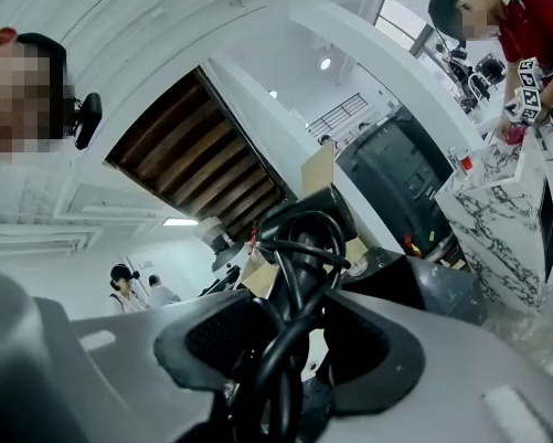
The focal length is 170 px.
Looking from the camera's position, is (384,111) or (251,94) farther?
(384,111)

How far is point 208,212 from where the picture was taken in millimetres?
2383

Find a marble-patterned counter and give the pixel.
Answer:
(497, 230)

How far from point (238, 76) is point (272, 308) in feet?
4.636

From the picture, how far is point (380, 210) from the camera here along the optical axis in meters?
1.022

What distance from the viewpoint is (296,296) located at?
0.347 feet

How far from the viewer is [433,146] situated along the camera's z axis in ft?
2.967

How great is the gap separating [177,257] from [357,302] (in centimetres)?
374.2

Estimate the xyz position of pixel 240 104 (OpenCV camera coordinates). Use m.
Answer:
(-0.383, -1.172, 1.442)

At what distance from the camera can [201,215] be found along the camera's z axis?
233.5 cm

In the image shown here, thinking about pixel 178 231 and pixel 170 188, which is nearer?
pixel 170 188

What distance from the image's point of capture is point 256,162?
2144 millimetres

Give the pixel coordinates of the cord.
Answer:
(284, 367)

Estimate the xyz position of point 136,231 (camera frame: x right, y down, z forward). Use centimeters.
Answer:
(-240.8, 20.9, 243.2)

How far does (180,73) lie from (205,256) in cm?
369.9

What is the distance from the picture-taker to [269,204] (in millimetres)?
2766

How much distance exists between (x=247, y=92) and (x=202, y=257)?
3.655 meters

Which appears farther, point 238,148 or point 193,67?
point 238,148

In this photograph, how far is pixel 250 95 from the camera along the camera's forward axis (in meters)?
0.998
